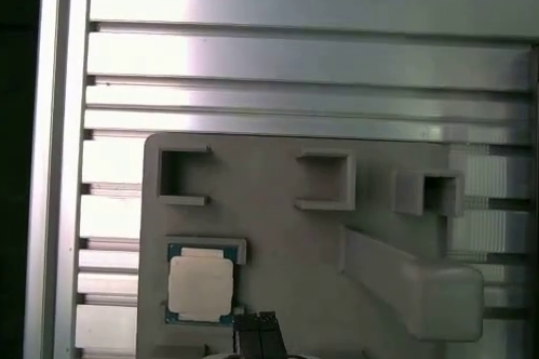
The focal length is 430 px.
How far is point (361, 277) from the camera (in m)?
0.258
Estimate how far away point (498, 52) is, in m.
0.313
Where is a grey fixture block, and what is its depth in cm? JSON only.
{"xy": [434, 191], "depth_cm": 29.0}
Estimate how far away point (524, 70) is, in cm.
31.3
